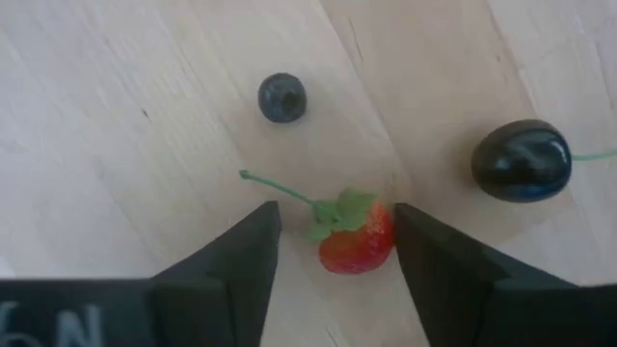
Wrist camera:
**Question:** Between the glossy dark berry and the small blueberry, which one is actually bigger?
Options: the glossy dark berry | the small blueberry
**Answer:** the glossy dark berry

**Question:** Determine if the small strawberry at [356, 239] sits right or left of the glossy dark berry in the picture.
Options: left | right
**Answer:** left

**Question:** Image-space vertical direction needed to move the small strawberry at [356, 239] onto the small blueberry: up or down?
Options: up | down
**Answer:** up

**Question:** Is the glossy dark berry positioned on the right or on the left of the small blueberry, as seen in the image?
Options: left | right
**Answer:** right

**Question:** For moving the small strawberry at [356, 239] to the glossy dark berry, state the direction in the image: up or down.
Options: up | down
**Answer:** up

